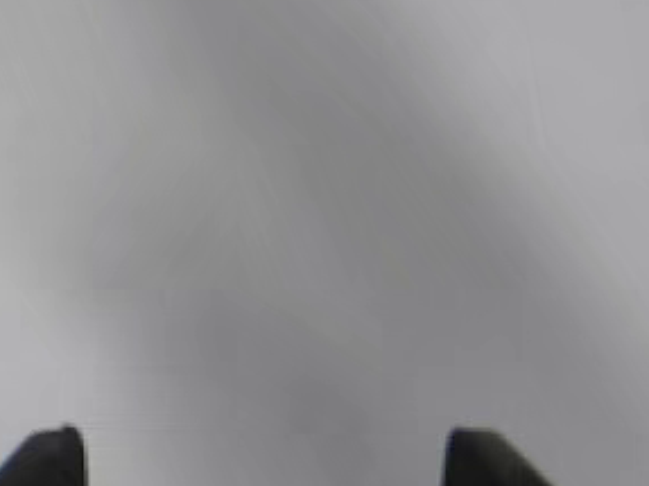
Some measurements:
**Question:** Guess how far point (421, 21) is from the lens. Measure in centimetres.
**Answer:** 31.3cm

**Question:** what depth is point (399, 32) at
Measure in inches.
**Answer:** 12.3in

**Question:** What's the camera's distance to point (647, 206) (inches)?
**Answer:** 12.8in

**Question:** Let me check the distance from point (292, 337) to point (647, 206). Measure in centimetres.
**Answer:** 10.8cm

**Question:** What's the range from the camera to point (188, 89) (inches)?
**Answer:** 12.0in

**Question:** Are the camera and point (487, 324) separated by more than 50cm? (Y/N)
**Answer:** N

